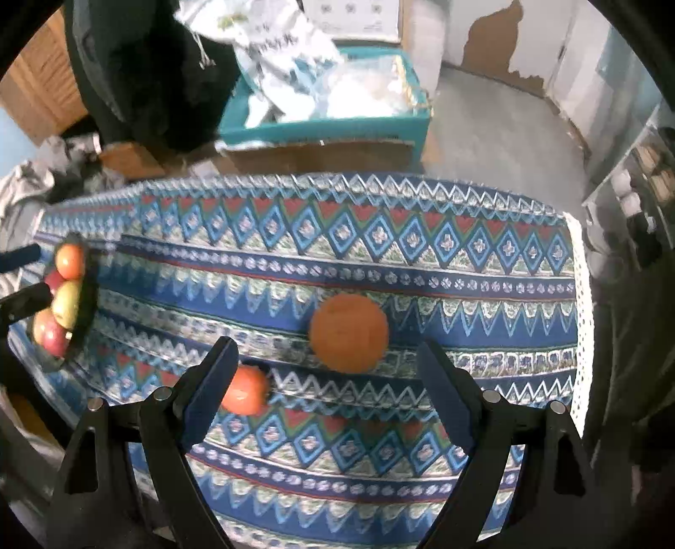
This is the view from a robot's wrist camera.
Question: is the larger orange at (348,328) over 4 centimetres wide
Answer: Yes.

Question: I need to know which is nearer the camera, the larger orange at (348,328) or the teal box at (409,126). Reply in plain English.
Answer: The larger orange is the nearer one.

